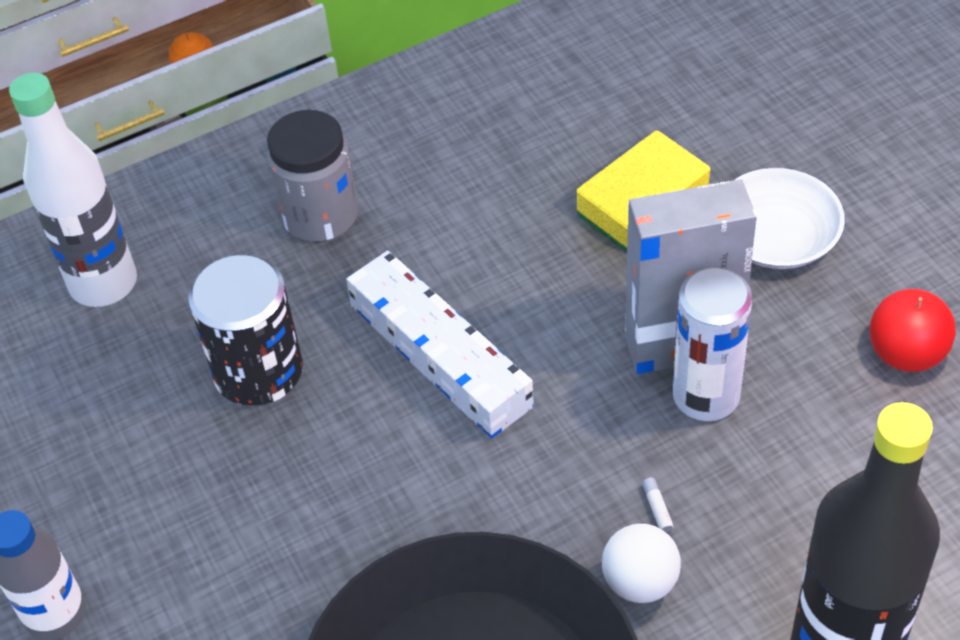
What is the distance between the camera and the bottle at (38, 579)?
Roughly 115 cm

What is the distance between the camera and point (404, 11)?
Roughly 299 cm

What is the distance between the camera and point (415, 320)?
Roughly 133 cm

What is the distance between the camera and the battery at (657, 505)?
Roughly 124 cm

What is the distance between the camera and the box at (675, 254)?
Roughly 122 cm

What is the distance between the camera and point (590, 178)?
Roughly 146 cm

Does the gap between the lens and the can at (711, 343) exceed 200 cm?
No

Tell me the distance between the can at (711, 343) and the box at (675, 254).
Roughly 7 cm

